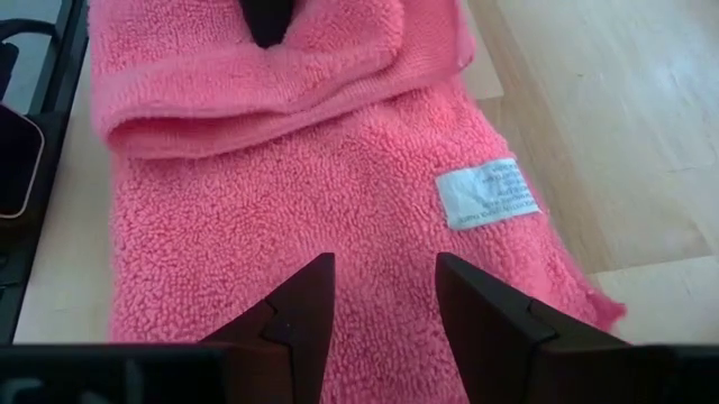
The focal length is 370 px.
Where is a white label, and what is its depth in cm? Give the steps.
Position in the image: (487, 191)
Opposite edges: (443, 204), (526, 183)
Span in the image = √((526 - 443)² + (204 - 183)²) = 86 px
Real span ≈ 2.8 cm
Depth = focal length × real span / span in the image = 370 × 2.8 / 86 = 12.0 cm
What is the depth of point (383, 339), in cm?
10.8
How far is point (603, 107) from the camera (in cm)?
14.7
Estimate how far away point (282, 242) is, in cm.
12.0
